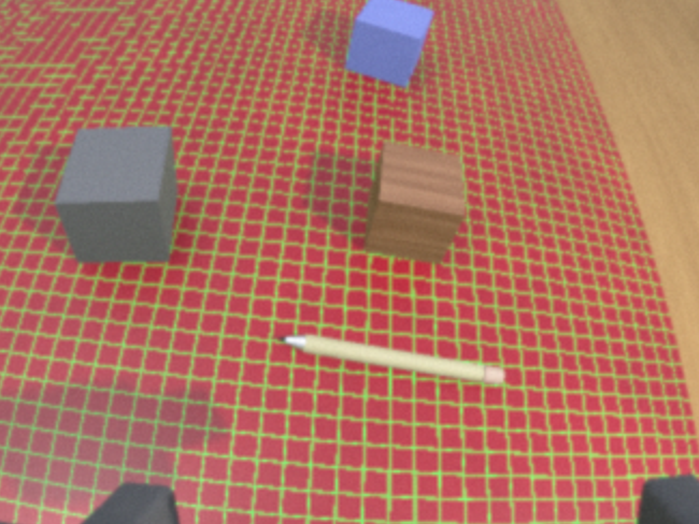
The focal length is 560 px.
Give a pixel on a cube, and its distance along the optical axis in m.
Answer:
(414, 202), 0.227 m

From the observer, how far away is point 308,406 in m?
0.21

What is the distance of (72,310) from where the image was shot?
214 millimetres

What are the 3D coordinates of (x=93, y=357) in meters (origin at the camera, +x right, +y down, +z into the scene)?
(-0.102, 0.036, 0.204)

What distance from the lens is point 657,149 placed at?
163.1 centimetres

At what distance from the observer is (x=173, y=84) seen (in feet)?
0.99

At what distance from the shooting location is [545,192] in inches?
11.79

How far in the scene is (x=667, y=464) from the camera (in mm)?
214

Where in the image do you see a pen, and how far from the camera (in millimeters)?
(396, 359), 217 millimeters

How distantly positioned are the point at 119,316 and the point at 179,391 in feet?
0.14

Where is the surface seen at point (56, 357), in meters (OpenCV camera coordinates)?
(-0.118, 0.036, 0.201)

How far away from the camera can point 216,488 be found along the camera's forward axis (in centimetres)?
18.4

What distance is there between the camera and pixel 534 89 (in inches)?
14.19
